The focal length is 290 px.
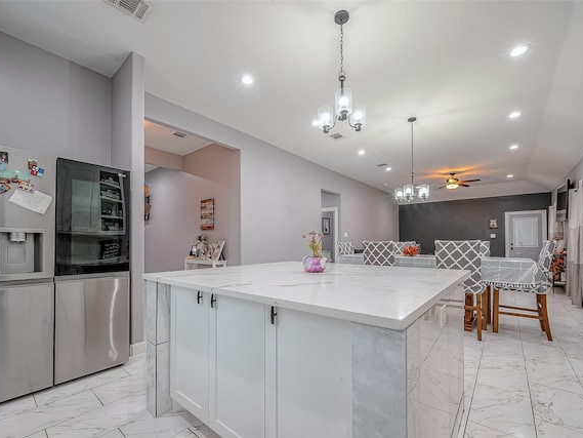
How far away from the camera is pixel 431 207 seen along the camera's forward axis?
10424 mm

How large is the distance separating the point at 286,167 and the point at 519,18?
3685 mm

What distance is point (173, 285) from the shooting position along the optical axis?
67.5 inches

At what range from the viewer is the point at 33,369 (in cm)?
202

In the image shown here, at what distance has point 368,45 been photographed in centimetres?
257

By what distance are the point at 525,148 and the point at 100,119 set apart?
6505mm

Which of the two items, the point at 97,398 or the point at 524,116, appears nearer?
the point at 97,398

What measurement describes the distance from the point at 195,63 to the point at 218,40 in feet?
1.46

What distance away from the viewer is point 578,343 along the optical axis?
3052 mm

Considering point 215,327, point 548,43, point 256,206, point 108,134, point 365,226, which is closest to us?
point 215,327

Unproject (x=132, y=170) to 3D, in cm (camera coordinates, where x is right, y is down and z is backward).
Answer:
(-148, -45, -270)

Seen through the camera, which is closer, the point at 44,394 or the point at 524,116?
the point at 44,394

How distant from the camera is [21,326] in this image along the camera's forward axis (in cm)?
198

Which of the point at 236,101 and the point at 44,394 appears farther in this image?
the point at 236,101

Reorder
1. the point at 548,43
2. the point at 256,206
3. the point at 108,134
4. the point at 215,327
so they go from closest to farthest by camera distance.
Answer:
the point at 215,327 → the point at 548,43 → the point at 108,134 → the point at 256,206

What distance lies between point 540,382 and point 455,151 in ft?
14.0

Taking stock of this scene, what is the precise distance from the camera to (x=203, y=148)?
525cm

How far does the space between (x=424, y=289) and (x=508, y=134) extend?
186 inches

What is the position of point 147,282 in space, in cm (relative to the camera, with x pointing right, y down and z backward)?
(-95, 41, -190)

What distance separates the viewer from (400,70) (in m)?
2.96

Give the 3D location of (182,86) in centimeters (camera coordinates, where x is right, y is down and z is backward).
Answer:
(-121, -147, -324)

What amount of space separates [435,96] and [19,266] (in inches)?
168

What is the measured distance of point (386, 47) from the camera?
2.60 m
